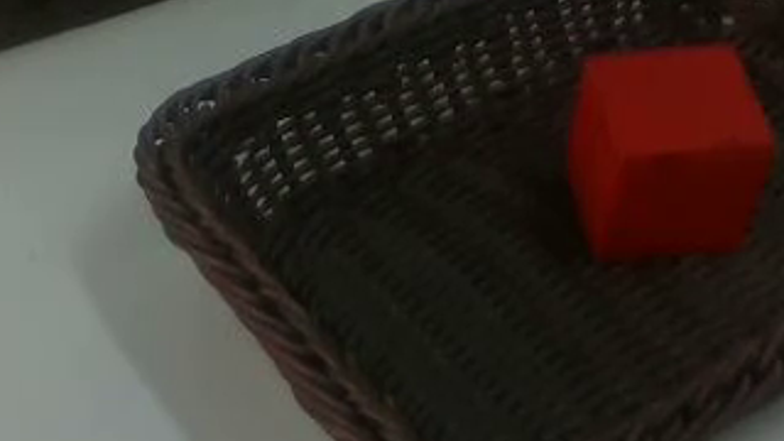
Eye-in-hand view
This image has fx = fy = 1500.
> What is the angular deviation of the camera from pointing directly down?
43 deg
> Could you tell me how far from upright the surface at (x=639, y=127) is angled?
89 deg
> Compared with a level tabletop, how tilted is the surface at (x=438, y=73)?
74 deg
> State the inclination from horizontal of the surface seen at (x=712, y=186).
90 deg
